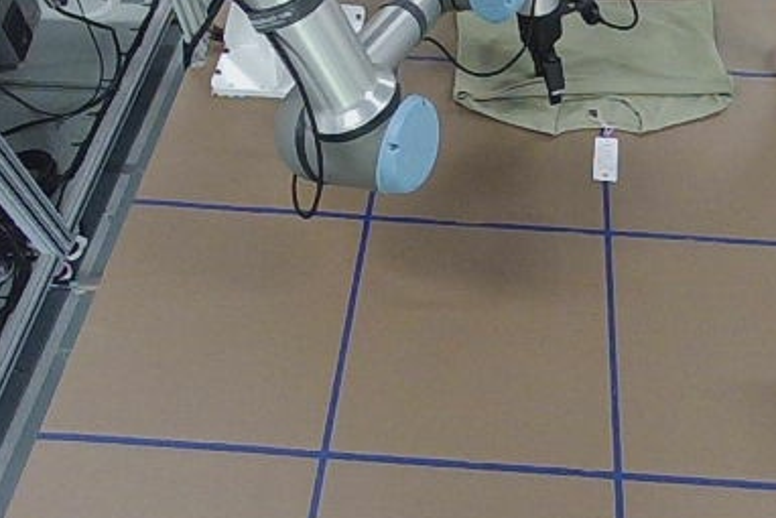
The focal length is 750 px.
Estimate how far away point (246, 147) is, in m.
1.34
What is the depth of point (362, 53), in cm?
81.3
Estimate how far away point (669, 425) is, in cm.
104.6
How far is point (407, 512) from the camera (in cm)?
97.7
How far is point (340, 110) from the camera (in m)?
0.83
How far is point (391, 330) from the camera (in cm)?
112.9
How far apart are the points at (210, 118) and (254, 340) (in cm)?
48.4
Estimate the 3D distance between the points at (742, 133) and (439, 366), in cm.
71.3
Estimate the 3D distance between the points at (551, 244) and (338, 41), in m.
0.56
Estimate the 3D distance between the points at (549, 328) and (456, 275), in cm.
17.0
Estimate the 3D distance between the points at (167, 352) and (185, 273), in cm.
13.8
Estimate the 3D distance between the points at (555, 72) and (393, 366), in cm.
57.6
